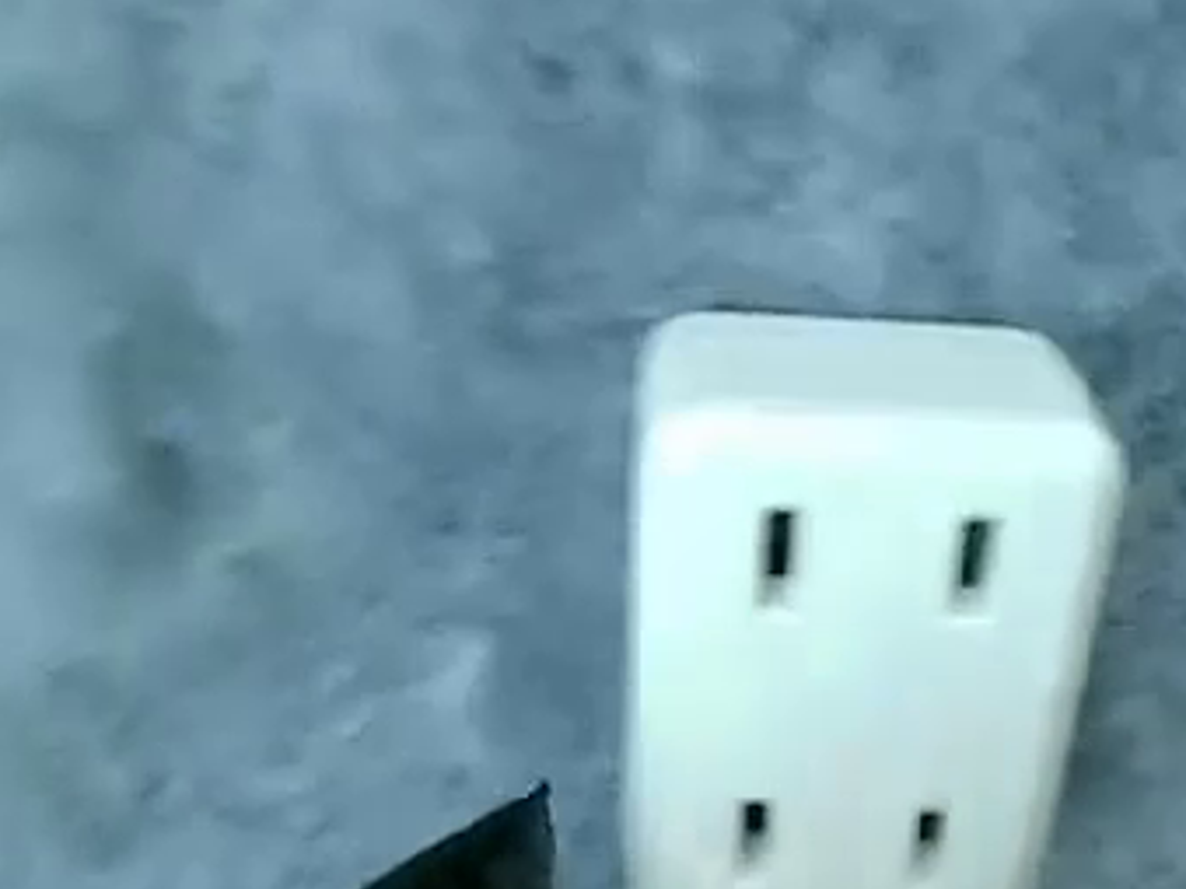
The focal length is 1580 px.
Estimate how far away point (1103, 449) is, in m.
0.10
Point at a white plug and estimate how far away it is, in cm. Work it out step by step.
Position in the image: (876, 505)
Edge pixels: (631, 670), (1079, 691)
Span in the image = √((1079 − 631)² + (691 − 670)²) = 448 px
Actual span ≈ 2.9 cm
Depth = focal length × actual span ÷ span in the image = 1580 × 2.9 ÷ 448 = 10.2 cm
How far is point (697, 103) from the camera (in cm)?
9.9
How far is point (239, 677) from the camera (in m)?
0.12
